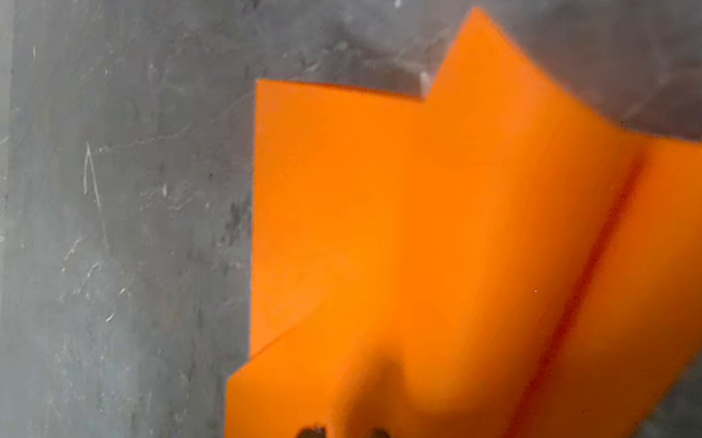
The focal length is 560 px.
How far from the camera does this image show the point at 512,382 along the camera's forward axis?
0.08 m

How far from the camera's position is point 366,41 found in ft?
0.34

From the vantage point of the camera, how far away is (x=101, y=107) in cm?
25.9

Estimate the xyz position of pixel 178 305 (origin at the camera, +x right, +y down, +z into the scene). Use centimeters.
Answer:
(-5.5, 2.5, 18.5)

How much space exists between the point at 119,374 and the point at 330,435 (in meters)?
0.16

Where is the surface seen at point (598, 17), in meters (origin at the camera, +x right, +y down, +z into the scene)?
(0.031, -0.023, 0.067)

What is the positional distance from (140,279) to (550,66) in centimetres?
18.2

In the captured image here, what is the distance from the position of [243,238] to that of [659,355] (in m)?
0.10

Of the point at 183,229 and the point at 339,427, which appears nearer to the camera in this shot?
the point at 339,427

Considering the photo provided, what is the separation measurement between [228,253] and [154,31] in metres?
0.09

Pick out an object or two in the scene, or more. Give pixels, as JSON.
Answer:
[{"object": "plane", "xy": [443, 238]}]

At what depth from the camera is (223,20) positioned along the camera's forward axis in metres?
0.15

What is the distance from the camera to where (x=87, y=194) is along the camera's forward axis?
283 mm

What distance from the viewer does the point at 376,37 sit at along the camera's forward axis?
100 millimetres

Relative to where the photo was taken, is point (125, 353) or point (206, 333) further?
point (125, 353)

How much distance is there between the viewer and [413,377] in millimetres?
89

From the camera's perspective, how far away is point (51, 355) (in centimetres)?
35.8

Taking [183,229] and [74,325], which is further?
[74,325]
